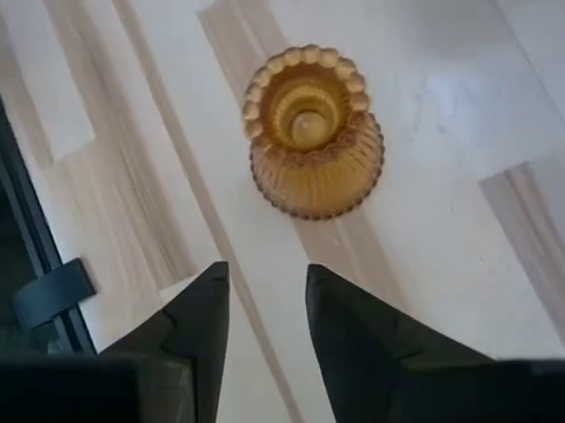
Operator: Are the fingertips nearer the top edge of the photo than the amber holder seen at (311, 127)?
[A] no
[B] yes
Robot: A
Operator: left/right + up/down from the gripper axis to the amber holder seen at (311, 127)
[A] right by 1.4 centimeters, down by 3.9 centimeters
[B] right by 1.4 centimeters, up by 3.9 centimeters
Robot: B
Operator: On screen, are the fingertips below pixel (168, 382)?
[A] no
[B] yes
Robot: A
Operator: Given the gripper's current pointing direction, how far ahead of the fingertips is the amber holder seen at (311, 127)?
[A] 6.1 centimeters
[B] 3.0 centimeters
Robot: B
